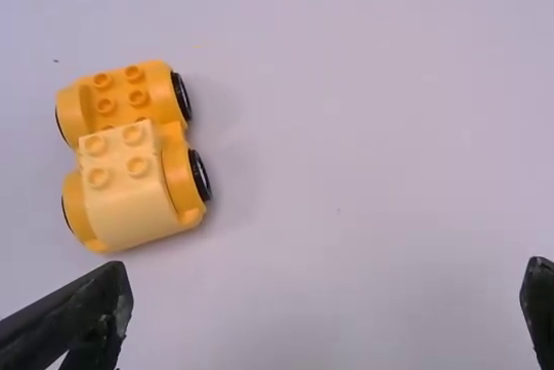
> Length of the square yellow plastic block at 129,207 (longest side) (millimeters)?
close to 52 millimeters
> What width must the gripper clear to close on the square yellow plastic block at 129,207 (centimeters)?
About 3.3 centimeters across.
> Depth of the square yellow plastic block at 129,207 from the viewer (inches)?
Looks like 6.6 inches.
